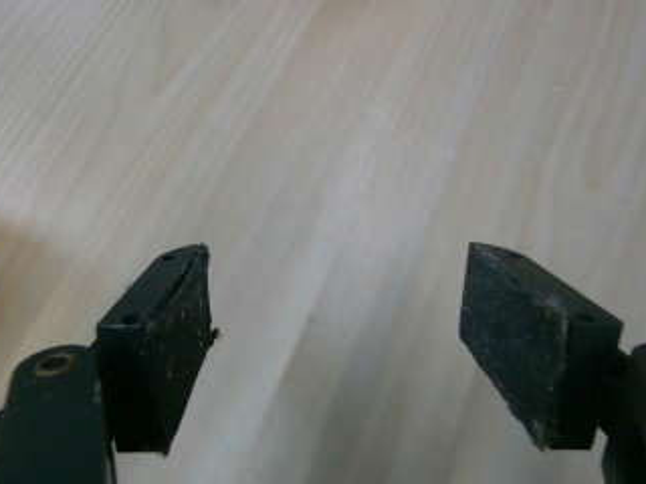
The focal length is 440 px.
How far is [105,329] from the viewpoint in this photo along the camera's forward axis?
67 mm

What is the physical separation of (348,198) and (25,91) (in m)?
0.180

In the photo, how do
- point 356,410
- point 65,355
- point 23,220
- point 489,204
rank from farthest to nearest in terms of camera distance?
1. point 23,220
2. point 489,204
3. point 356,410
4. point 65,355

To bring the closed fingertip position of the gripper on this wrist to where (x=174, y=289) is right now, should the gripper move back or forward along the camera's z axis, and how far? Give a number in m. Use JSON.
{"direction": "back", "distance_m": 0.033}

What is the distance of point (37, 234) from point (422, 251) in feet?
0.501

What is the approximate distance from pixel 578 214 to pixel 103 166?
186mm

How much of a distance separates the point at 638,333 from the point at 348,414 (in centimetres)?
8.8

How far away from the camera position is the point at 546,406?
0.074 metres

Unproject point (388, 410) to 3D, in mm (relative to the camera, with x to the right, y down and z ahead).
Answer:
(19, 50, 131)

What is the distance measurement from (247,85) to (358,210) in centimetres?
8.2

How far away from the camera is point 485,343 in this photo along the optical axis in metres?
0.093

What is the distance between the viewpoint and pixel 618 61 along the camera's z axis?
176 mm

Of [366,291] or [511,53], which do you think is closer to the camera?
[366,291]

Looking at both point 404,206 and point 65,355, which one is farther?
point 404,206

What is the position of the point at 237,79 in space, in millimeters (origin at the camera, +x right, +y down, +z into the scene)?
(-39, -74, 198)

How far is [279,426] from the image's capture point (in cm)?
13.3

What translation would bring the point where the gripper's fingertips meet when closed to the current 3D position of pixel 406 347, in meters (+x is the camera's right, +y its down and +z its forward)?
(0.022, 0.026, 0.025)

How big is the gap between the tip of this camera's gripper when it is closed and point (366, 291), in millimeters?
37

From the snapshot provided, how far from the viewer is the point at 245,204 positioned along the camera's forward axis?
16.9 cm

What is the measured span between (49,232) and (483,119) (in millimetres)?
180

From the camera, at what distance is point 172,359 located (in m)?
0.076

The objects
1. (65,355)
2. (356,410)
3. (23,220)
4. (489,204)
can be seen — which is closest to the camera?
(65,355)

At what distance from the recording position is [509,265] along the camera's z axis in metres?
0.089

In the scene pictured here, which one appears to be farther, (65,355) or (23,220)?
(23,220)

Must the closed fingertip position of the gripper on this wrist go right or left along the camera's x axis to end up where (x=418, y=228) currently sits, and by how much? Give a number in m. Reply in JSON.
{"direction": "right", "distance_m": 0.029}

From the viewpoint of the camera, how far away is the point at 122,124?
19.6 centimetres

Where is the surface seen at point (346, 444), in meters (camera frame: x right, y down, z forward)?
(0.007, 0.059, 0.128)
